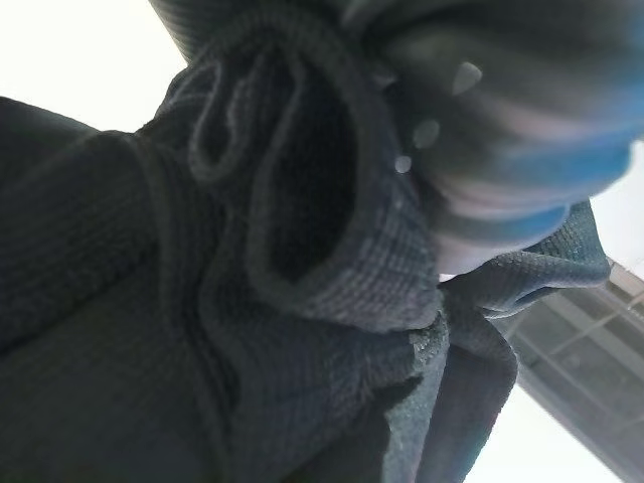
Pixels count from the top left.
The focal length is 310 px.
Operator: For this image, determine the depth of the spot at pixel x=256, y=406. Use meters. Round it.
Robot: Close to 0.05 meters.
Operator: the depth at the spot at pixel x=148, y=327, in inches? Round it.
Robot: The spot at pixel x=148, y=327 sits about 2 inches away.
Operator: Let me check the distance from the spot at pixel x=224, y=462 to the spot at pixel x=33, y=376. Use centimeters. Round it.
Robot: I'd say 3 centimeters.
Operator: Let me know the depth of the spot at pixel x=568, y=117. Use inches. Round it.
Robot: Its depth is about 2 inches.
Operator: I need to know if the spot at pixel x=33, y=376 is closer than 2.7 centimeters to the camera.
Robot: No.
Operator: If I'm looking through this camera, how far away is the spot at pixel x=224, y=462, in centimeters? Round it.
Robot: 5 centimeters or so.
